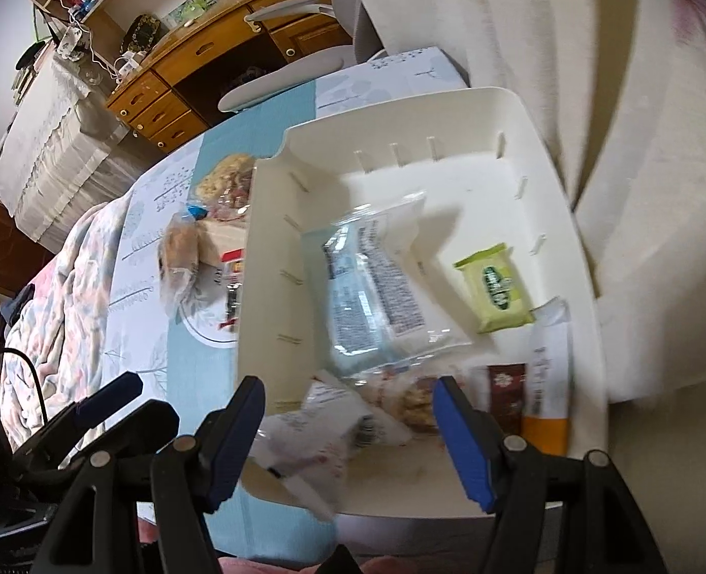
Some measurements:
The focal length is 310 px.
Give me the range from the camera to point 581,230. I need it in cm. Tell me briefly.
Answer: I'd estimate 15.7 centimeters.
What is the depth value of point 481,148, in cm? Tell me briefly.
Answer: Close to 27.5 centimeters.
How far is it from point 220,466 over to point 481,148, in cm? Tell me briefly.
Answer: Approximately 32.7 centimeters.
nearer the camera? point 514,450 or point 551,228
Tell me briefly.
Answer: Point 514,450 is closer to the camera.
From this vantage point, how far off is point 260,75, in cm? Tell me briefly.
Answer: 129.4 centimeters.
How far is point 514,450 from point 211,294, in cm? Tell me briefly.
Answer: Just about 35.6 centimeters.
